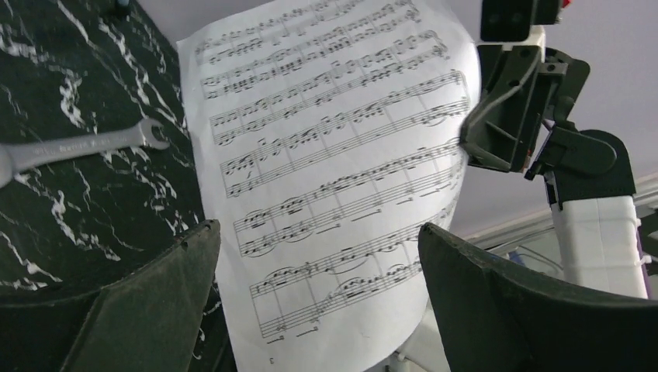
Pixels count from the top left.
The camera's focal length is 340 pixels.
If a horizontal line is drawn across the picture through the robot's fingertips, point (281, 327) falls below it.
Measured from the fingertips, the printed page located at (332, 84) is 12.7 cm away.
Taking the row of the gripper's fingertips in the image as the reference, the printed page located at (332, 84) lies above it.
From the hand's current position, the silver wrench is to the left.
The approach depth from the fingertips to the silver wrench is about 11.3 cm.
